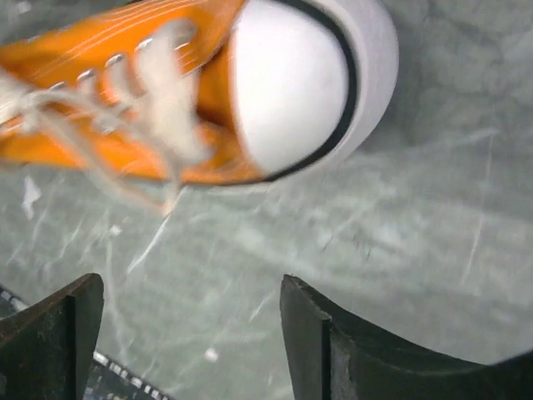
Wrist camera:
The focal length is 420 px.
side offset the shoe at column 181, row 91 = left 0.4 cm
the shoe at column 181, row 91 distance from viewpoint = 14.5 cm
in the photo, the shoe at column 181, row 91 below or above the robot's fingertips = above
